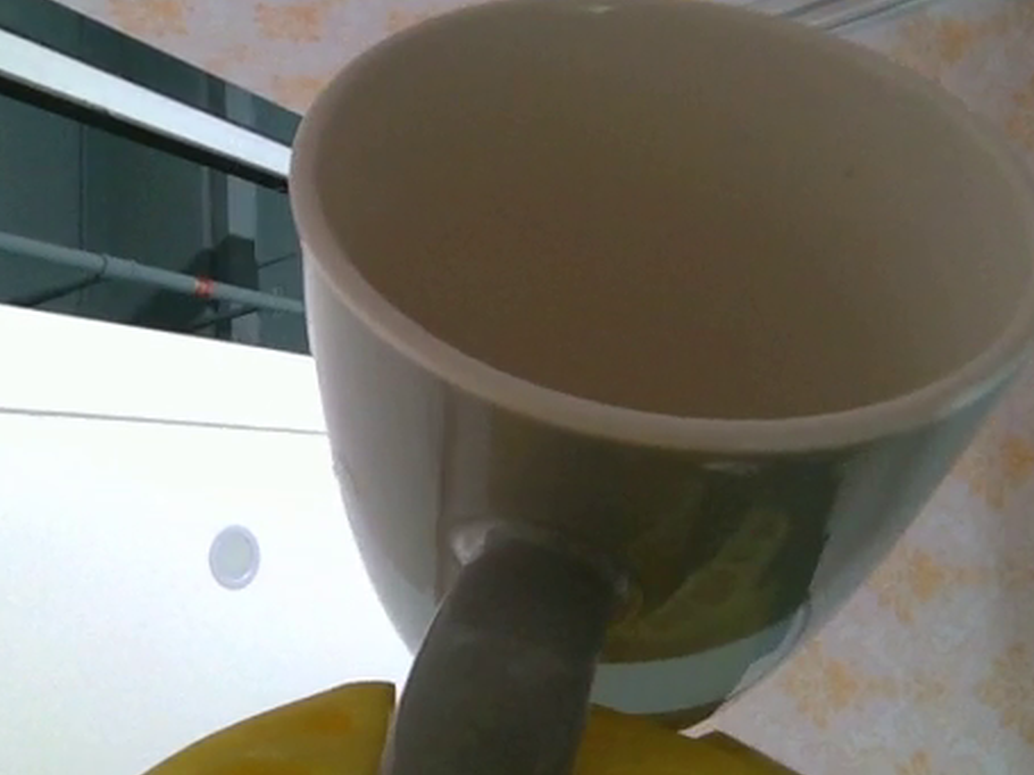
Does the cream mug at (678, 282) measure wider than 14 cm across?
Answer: No.
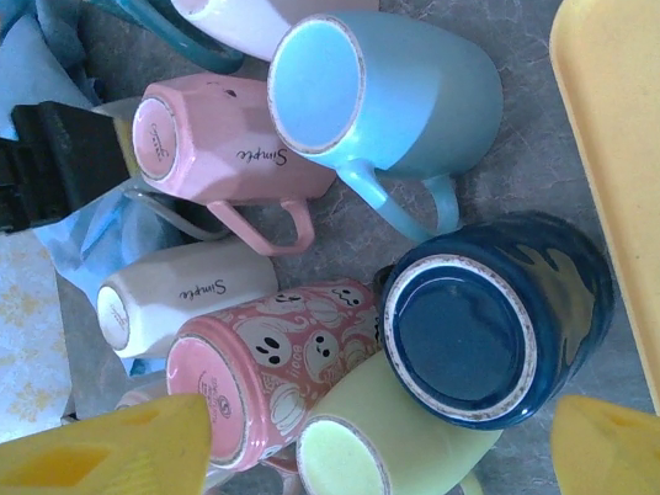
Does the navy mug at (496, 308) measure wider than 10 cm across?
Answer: No.
